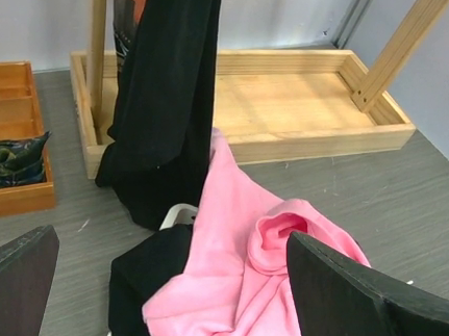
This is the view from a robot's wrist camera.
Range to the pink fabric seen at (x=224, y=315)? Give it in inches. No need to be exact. 12 inches
